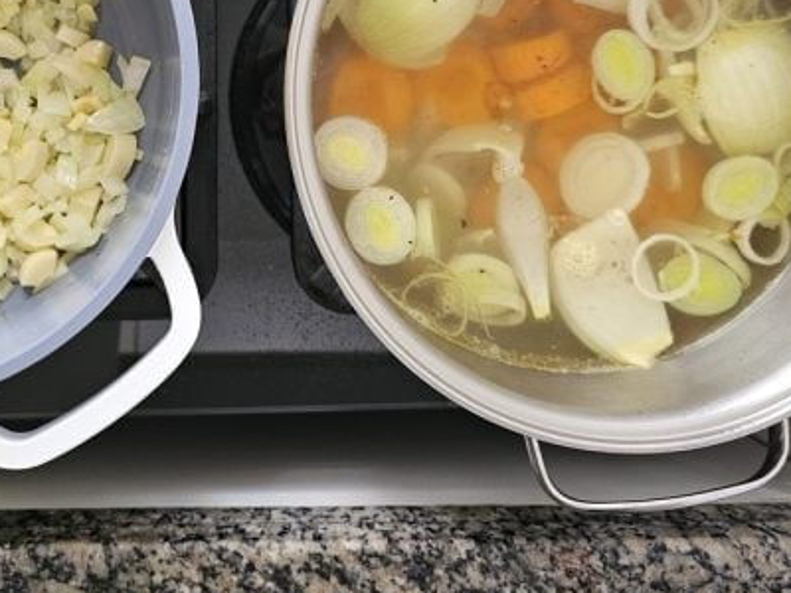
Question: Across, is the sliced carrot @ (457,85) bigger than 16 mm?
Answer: Yes.

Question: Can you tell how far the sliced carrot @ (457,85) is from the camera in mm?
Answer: Approx. 546 mm.

